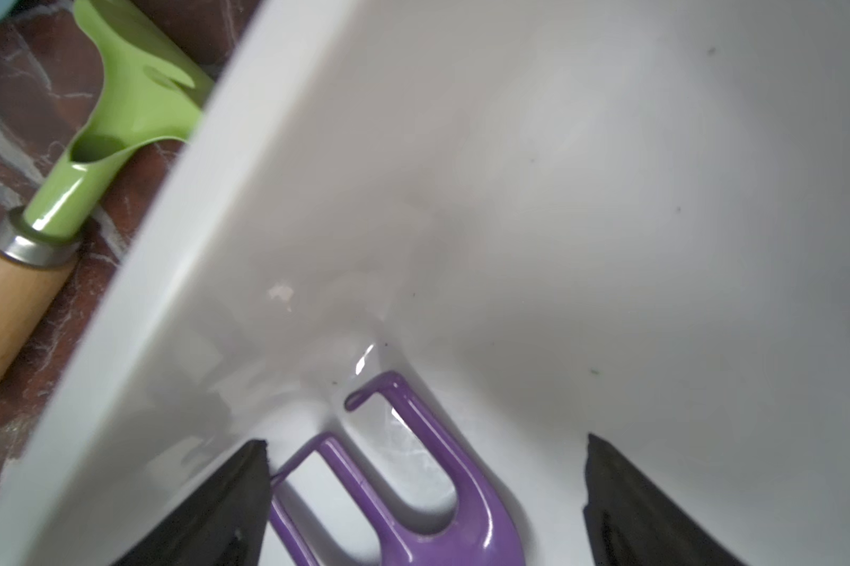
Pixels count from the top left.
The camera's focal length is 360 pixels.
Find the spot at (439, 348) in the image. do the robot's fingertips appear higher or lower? lower
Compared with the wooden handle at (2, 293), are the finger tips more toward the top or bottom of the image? bottom
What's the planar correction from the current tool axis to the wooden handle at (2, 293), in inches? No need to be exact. left by 5, up by 1
